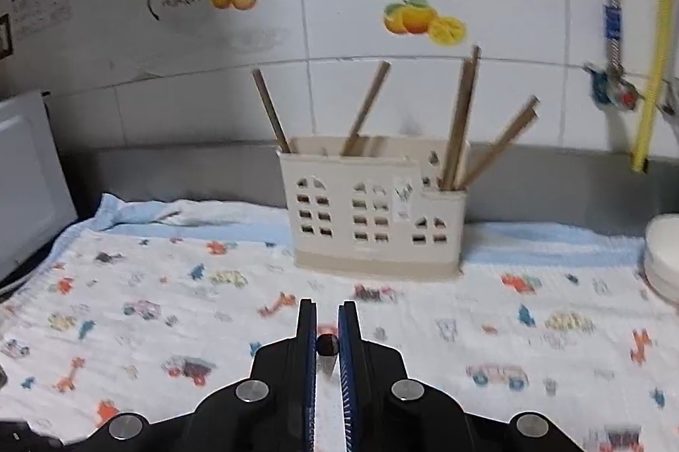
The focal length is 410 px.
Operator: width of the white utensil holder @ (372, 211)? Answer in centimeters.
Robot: About 18.9 cm
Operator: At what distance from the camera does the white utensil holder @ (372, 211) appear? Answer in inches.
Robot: About 16.2 in
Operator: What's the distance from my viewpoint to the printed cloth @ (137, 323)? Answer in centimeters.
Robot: About 40.5 cm
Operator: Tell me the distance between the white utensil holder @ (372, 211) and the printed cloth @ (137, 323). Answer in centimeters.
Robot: About 28.4 cm
